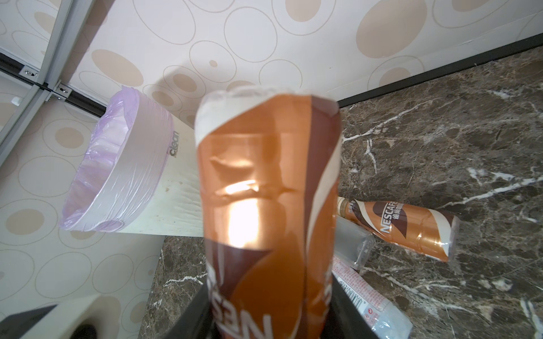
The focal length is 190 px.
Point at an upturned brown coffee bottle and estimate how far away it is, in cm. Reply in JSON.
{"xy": [258, 191], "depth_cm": 5.3}
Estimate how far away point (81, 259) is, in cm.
53.9
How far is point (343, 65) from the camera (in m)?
0.401
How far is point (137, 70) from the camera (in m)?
0.469
